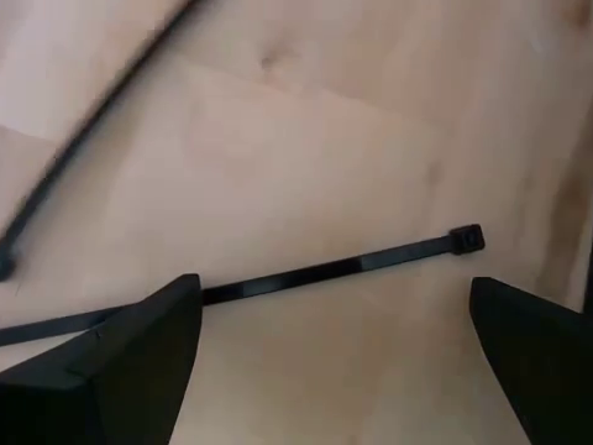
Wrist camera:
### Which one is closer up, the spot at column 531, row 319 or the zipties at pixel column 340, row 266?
The spot at column 531, row 319

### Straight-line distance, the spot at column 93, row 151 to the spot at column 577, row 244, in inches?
~5.5 in

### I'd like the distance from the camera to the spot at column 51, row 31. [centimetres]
~11.6 cm

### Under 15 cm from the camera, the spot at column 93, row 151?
Yes

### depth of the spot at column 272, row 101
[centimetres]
~11.4 cm

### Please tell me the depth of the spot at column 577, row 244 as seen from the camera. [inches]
~4.4 in

